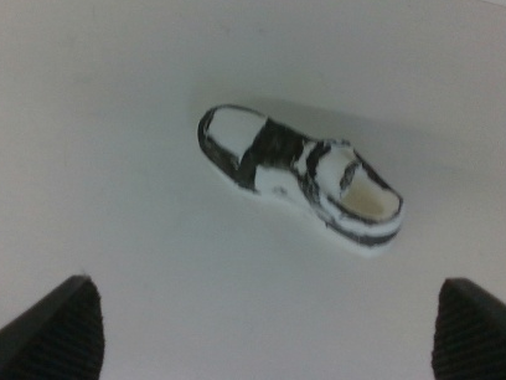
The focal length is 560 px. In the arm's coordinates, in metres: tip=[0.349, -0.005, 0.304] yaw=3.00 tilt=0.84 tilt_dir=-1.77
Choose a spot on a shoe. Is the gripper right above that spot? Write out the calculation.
Shoe: pixel (300, 175)
Where the gripper would land: below the image
Offset right in the image ≈ 0.048 m
Offset up in the image ≈ 0.149 m
Image right, in the arm's axes = (cos(yaw), sin(yaw)) = (cos(3.00), sin(3.00)) = (-0.990, 0.141)
Image up, in the arm's axes = (-sin(yaw), cos(yaw)) = (-0.141, -0.990)
Move = offset right · image right + offset up · image up = 0.048 · (-0.990, 0.141) + 0.149 · (-0.141, -0.990) = (-0.069, -0.141) m
Goal = tip + move = (0.349, -0.005) + (-0.069, -0.141) = (0.280, -0.146) m
Distance to move = √((-0.069)² + (-0.141)²) = 0.157 m
Lined up (within 0.02 m)? 0.157 ≥ 0.02, so no
